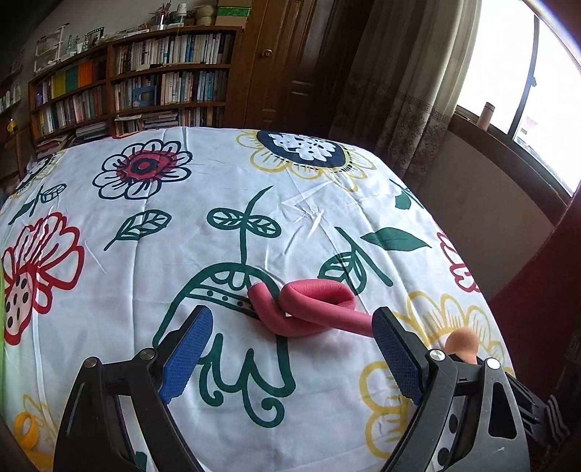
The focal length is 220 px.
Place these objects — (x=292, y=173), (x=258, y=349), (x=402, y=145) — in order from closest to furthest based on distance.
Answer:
(x=258, y=349) → (x=292, y=173) → (x=402, y=145)

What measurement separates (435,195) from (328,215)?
1.114 meters

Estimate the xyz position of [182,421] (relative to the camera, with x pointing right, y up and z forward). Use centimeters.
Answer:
(-6.5, -10.4, 9.0)

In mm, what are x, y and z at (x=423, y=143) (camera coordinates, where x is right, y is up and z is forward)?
(713, 554, 958)

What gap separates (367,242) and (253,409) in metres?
0.189

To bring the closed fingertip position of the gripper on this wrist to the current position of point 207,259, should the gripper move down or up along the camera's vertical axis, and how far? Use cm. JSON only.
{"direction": "up", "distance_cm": 2.4}

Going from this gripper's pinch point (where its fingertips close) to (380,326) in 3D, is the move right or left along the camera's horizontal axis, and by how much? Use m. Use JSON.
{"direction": "right", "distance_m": 0.045}

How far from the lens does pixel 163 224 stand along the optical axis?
0.592 feet

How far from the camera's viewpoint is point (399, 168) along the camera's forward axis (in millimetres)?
1077

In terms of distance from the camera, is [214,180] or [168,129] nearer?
[214,180]

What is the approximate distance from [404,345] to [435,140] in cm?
127.9

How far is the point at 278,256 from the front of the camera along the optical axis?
0.616 ft

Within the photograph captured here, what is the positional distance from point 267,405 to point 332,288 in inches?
3.73

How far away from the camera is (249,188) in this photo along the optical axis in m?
0.242

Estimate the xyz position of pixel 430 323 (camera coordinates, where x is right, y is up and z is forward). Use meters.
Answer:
(0.133, -0.074, 0.174)

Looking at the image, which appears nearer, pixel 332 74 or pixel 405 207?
pixel 405 207

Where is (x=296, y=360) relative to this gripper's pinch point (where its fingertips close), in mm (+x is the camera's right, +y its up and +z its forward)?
(4, -42, 4)

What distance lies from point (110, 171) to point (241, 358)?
28.7cm

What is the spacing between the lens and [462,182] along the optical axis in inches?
33.48

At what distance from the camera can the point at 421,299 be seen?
191 millimetres

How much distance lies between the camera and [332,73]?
1297mm

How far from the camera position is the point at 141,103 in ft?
3.112

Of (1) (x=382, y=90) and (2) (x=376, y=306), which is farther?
(1) (x=382, y=90)

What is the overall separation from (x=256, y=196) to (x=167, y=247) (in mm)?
110

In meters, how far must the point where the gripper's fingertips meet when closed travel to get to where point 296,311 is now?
0.010

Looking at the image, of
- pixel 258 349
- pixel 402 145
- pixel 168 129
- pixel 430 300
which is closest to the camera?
pixel 258 349

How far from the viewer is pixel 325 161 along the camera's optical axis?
33.6 cm
